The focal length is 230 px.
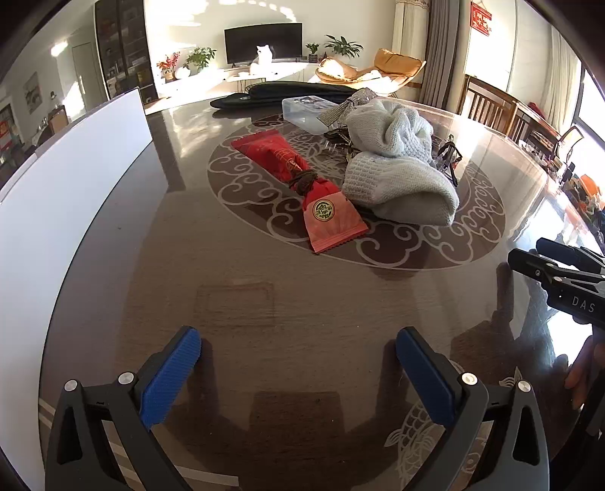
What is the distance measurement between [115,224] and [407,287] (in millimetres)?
249

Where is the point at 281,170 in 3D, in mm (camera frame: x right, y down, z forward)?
(-11, -67, 161)

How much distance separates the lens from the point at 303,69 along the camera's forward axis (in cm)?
194.7

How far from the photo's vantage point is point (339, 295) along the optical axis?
0.13 meters

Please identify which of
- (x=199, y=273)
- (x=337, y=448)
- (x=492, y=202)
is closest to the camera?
(x=337, y=448)

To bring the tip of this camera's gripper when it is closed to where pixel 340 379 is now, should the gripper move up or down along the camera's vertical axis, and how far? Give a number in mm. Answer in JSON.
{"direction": "down", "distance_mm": 22}

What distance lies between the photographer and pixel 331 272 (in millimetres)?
139

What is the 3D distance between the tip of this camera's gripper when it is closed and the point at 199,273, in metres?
0.07

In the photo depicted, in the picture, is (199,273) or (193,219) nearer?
(199,273)

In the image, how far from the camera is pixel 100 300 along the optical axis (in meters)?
0.12

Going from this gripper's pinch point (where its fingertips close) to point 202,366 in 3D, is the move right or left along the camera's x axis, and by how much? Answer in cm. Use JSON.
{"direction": "left", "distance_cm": 4.8}

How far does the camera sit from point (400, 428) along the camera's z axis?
0.08 m

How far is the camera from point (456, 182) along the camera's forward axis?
0.20 meters

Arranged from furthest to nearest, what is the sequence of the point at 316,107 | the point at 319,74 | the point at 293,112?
1. the point at 319,74
2. the point at 293,112
3. the point at 316,107

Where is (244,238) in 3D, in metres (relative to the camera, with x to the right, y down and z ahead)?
(-0.036, -0.017, 0.156)

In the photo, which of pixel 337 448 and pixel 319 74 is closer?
pixel 337 448

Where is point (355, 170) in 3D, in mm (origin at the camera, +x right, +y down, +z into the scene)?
(41, -63, 148)

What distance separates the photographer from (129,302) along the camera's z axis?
0.409 ft

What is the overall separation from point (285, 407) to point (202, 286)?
3.33 inches

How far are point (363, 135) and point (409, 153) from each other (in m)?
0.04

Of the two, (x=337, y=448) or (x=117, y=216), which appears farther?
(x=117, y=216)

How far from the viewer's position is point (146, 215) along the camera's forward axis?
0.575 ft

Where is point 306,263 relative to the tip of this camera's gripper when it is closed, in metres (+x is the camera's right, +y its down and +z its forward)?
(0.007, -0.034, 0.013)

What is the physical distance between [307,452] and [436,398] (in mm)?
62

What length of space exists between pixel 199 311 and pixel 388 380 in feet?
0.36

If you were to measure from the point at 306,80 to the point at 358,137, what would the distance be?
2.74 metres

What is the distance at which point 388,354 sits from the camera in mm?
108
